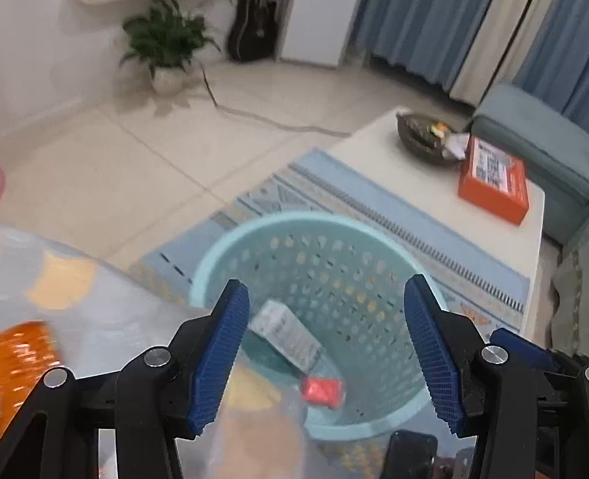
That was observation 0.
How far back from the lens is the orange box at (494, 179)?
95.8 centimeters
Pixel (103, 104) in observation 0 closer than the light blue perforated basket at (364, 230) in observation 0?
No
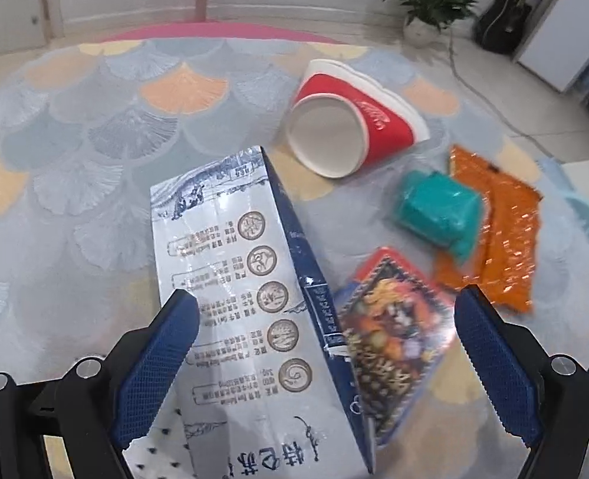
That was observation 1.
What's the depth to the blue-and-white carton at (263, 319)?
12.5 centimeters
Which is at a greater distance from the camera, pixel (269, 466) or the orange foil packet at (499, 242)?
The orange foil packet at (499, 242)
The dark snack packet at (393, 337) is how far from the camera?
15.7 centimeters
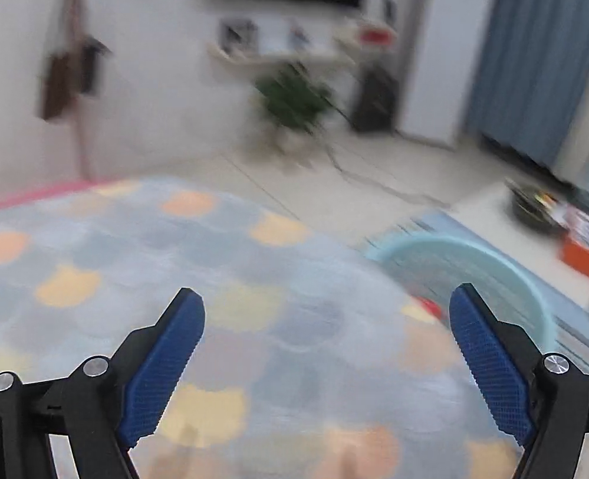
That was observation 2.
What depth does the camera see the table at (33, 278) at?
24.5 centimeters
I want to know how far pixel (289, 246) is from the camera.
32.0 centimeters
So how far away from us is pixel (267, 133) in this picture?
214.3 centimeters
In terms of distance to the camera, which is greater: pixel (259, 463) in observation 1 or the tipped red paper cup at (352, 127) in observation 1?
The tipped red paper cup at (352, 127) in observation 1
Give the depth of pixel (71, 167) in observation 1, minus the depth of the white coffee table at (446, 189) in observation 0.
-80.4 centimeters
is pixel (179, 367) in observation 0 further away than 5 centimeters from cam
Yes
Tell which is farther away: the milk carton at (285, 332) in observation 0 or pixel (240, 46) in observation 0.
Pixel (240, 46) in observation 0
